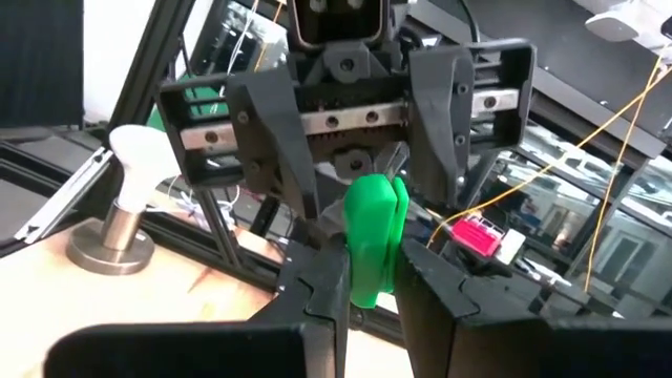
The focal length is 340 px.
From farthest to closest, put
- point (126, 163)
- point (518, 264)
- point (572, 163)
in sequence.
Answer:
1. point (572, 163)
2. point (518, 264)
3. point (126, 163)

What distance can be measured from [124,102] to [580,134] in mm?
3549

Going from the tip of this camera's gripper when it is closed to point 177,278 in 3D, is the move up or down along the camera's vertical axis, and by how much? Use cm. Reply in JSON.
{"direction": "down", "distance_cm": 10.8}

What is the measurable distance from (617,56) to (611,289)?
2349 millimetres

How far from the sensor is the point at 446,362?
6.3cm

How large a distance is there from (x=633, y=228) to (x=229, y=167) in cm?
444.6

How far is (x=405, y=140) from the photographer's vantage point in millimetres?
180

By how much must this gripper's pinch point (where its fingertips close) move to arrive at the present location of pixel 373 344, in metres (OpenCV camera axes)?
(0.037, 0.238, 0.451)

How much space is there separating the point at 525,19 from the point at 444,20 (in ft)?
2.683

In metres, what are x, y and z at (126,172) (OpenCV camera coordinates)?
(-0.265, -0.020, 0.410)

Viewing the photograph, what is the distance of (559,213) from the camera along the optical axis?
133.27 inches

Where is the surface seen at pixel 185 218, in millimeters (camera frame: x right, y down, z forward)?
(-285, 53, 608)

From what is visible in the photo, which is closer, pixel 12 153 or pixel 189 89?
pixel 189 89

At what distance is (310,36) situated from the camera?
0.170 meters

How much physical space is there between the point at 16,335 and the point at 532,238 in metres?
3.822

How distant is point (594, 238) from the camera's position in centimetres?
338.5

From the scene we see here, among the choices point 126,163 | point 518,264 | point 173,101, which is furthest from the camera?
point 518,264

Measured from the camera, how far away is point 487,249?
91.34 inches

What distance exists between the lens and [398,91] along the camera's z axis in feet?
0.558

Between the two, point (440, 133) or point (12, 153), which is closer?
point (440, 133)

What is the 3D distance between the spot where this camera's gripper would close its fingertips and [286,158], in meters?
0.042

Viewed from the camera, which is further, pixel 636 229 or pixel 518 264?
pixel 636 229

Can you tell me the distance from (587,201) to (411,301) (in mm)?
4075

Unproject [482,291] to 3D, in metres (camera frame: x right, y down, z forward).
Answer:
(0.028, 0.020, 0.068)

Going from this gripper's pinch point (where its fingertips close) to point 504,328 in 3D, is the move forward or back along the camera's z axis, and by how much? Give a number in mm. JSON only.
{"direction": "back", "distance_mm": 64}

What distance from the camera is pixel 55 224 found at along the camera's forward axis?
44.1cm

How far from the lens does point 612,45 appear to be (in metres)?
2.836
